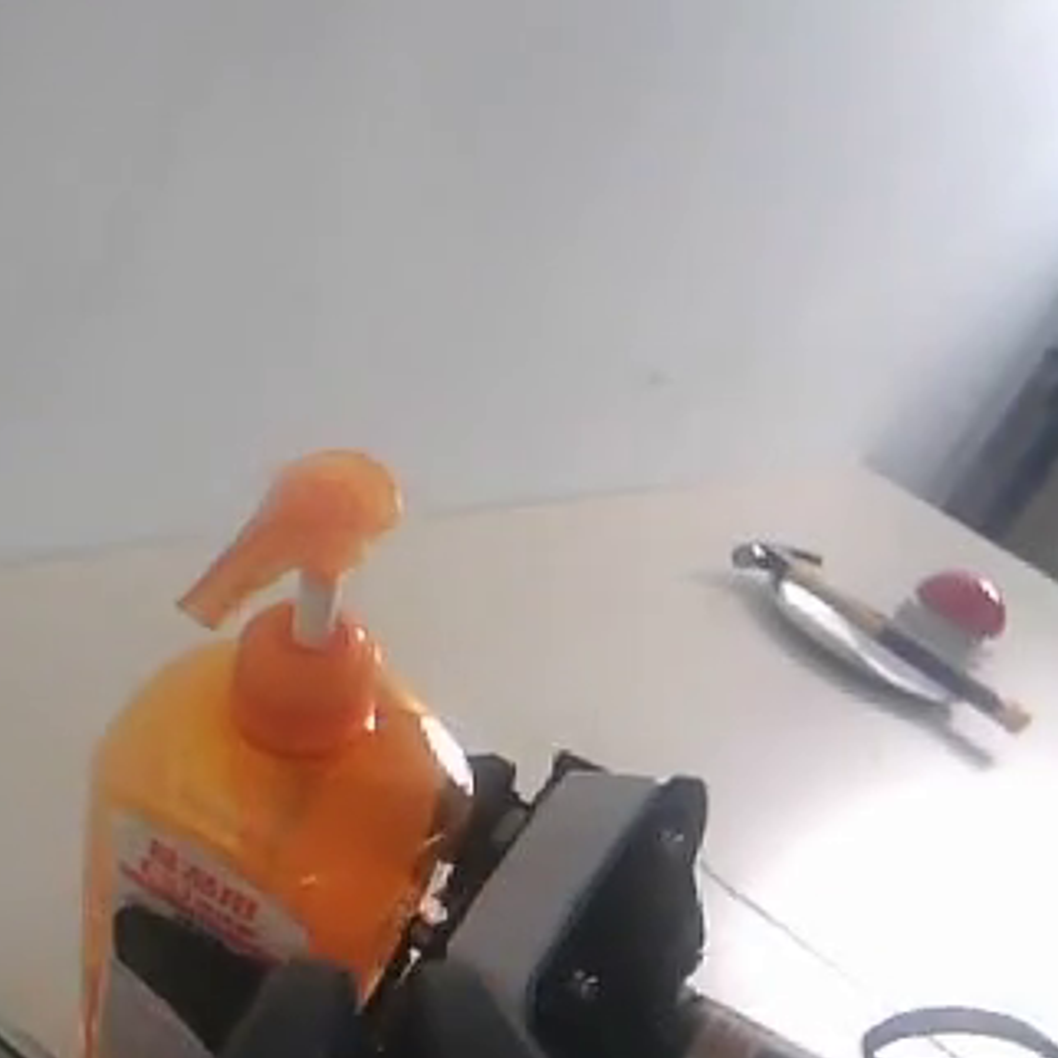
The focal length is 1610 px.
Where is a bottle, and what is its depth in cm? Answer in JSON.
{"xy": [277, 796], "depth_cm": 39.6}
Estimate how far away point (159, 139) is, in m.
0.70
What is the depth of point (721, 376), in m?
1.42
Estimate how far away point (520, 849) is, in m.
0.36
